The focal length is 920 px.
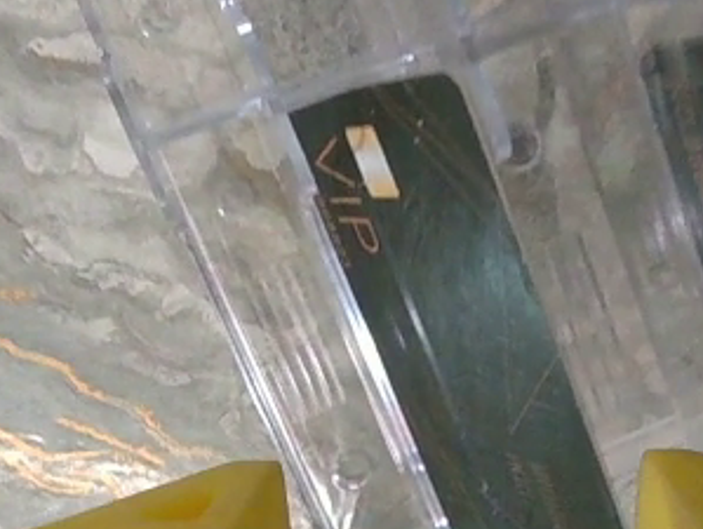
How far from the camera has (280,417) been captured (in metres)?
0.194

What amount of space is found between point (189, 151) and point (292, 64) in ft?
0.085

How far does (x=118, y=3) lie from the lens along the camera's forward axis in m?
0.170

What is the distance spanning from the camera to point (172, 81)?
0.174 m

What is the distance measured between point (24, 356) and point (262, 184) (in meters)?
0.057

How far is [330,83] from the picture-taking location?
6.88 inches

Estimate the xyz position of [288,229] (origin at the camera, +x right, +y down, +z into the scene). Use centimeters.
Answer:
(-1.2, -0.7, 18.3)

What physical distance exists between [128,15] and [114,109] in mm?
18

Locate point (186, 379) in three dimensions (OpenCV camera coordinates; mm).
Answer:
(-32, 22, 192)

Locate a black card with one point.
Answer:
(464, 339)

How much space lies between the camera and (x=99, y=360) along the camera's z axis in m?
0.190

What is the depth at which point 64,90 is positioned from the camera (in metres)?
0.175

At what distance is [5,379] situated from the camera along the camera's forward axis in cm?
19.1

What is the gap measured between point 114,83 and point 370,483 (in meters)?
0.096

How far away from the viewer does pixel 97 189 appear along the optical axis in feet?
0.591
